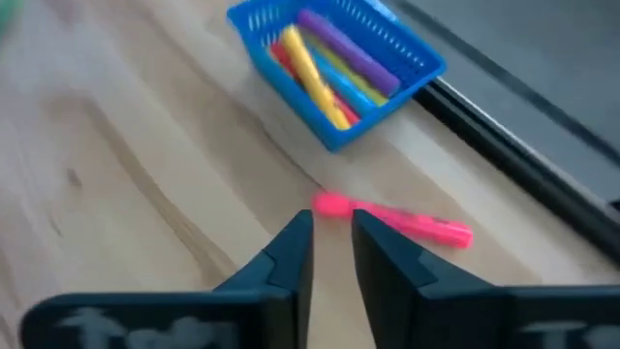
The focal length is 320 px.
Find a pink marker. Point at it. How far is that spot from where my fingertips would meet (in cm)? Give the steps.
Where the fingertips would meet: pixel (338, 226), depth ≈ 10.9 cm
Pink marker: pixel (449, 233), depth ≈ 24.8 cm
Forward = object depth − fingertip depth = 24.8 − 10.9 = 13.9 cm
Right of the fingertips ≈ 10.0 cm
Down from the fingertips ≈ 3.0 cm
Total distance = √(forward² + right² + down²) = √(13.9² + 10.0² + 3.0²) = 17.4 cm
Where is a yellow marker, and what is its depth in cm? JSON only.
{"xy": [322, 95], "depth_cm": 27.5}
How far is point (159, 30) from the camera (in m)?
0.330
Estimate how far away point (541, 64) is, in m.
1.293
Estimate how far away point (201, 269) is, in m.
0.241
